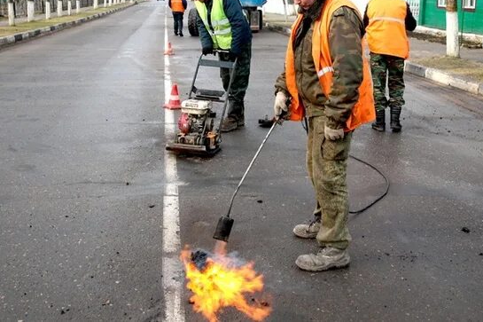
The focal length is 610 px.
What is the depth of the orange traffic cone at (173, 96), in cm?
868.8
